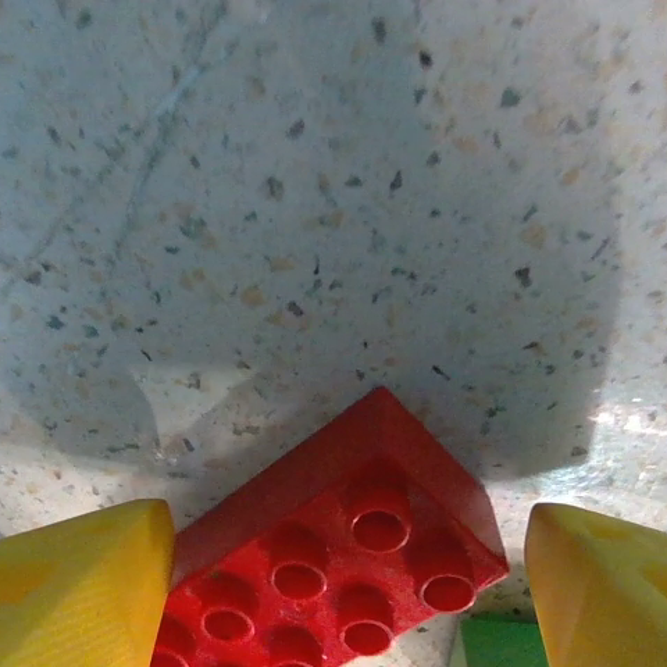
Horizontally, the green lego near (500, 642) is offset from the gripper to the right.
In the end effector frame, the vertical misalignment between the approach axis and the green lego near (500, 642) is 31 mm down.
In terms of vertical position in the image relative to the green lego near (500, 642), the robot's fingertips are further up.
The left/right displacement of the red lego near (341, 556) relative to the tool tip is 1 mm left.
